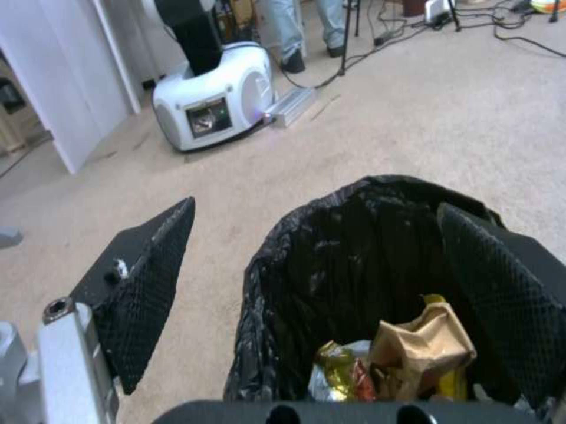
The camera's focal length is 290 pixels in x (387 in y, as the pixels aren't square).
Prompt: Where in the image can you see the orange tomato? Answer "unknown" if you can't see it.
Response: unknown

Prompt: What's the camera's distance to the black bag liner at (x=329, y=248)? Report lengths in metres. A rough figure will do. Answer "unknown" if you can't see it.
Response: 0.35 meters

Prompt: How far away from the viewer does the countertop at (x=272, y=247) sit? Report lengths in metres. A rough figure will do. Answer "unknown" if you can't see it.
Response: unknown

